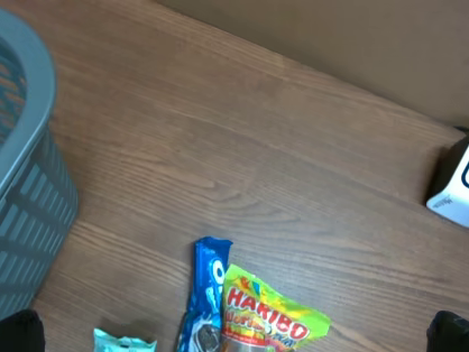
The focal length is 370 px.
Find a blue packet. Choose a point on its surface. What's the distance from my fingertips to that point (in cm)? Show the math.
Where the fingertips would meet: pixel (227, 332), depth: about 9.5 cm
Blue packet: pixel (198, 346), depth: about 43.8 cm
Ahead = object depth - fingertip depth = 43.8 - 9.5 = 34.3 cm
Right of the fingertips: about -3.9 cm
Down from the fingertips: about 13.9 cm
Total distance = sqrt(ahead^2 + right^2 + down^2) = sqrt(34.3^2 + (-3.9)^2 + 13.9^2) = 37.2 cm
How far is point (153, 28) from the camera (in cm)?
59.0
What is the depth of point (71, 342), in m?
0.452
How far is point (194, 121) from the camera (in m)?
0.554
